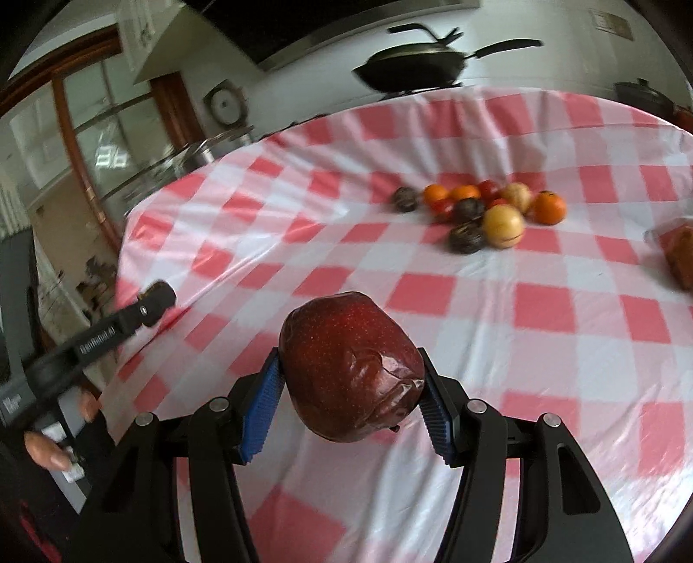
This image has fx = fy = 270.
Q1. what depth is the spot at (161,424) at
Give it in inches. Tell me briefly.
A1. Approximately 2.5 inches.

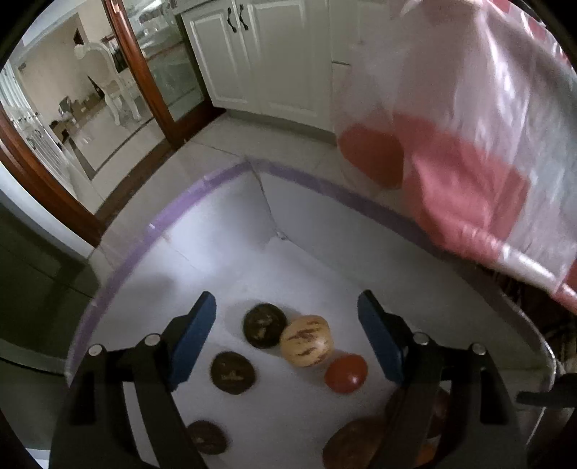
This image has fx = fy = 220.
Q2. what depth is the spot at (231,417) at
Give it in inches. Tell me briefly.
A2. Approximately 6.2 inches.

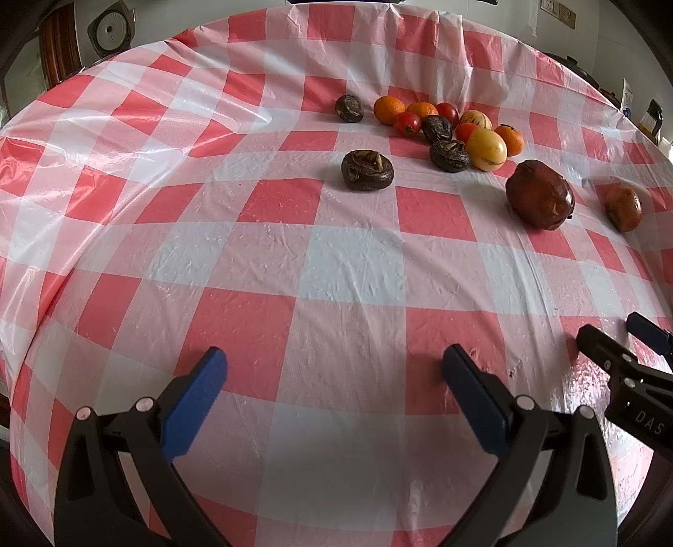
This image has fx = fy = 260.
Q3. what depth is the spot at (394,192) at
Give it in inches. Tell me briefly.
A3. Approximately 7.4 inches.

